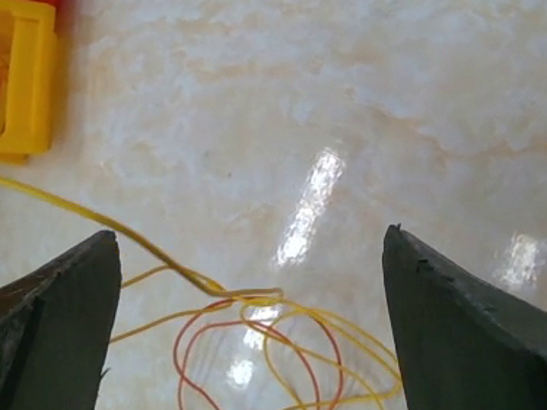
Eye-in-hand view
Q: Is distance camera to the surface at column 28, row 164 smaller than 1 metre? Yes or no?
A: Yes.
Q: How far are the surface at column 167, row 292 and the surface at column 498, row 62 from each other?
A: 0.239 metres.
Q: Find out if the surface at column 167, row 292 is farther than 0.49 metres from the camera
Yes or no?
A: No.
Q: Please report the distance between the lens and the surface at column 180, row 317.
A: 0.364 metres.
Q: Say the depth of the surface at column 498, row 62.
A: 0.277 metres.
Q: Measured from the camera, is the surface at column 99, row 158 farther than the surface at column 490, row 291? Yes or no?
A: Yes.
